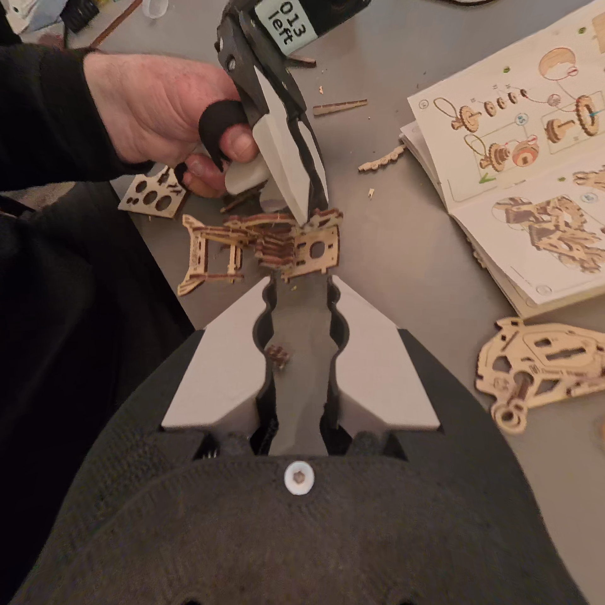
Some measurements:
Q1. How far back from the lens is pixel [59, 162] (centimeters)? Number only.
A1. 22.3

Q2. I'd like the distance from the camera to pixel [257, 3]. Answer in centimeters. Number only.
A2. 17.6

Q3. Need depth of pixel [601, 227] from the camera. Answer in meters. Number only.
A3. 0.146

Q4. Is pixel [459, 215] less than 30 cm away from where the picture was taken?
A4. Yes.

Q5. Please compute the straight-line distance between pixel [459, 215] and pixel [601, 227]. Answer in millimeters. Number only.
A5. 72

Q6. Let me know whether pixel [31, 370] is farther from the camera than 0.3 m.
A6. No.

